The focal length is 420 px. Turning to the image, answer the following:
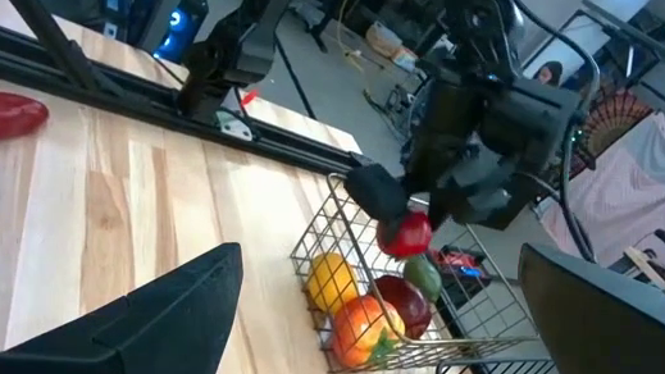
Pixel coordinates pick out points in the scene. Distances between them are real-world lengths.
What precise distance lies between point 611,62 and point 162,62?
5357 millimetres

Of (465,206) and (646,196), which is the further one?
(646,196)

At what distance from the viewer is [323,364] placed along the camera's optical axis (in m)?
0.442

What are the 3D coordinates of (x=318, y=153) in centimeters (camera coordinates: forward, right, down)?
(76.6, -2.4, -6.2)

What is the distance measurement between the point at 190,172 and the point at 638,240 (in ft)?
15.882

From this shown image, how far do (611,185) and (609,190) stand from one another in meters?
0.060

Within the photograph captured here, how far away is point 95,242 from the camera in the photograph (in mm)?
388

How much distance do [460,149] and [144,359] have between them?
37.3cm

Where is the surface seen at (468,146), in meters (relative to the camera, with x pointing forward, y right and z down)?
(0.401, 0.132, -0.039)

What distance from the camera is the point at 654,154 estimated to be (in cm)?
412.7

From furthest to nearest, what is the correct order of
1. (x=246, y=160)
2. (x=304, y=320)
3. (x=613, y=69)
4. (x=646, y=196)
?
(x=613, y=69), (x=646, y=196), (x=246, y=160), (x=304, y=320)

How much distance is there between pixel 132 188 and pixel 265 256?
6.51 inches

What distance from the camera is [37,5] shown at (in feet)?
1.420

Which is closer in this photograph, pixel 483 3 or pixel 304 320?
pixel 483 3

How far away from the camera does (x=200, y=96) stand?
568 millimetres

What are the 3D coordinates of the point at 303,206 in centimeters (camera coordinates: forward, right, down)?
(63.3, -4.3, 3.0)

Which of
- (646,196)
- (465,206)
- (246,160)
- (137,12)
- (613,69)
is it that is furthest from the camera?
(613,69)

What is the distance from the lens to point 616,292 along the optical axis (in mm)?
73

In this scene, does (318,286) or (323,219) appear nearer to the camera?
(318,286)

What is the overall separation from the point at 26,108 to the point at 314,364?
1.263ft

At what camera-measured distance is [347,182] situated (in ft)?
1.403

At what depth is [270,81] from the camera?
3.102 metres

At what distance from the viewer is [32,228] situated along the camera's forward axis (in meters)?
0.364
